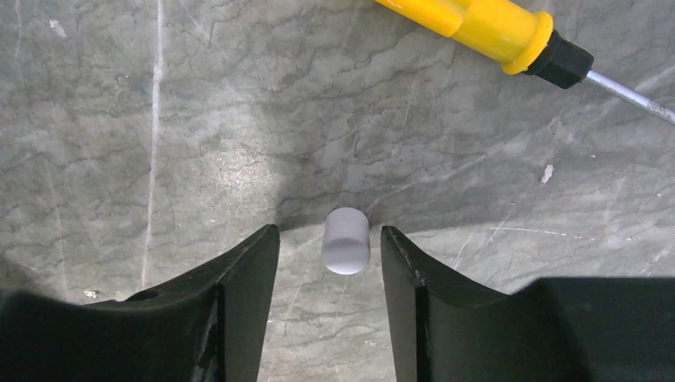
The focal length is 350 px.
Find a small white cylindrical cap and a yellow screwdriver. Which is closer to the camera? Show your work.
Small white cylindrical cap: at (345, 248), depth ≈ 13.5 cm
Yellow screwdriver: at (509, 33), depth ≈ 10.0 cm
Comparison: 10.0 < 13.5
Closer to the camera: yellow screwdriver
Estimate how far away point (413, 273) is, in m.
0.09
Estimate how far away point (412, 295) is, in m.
0.08
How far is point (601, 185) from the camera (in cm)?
14.2
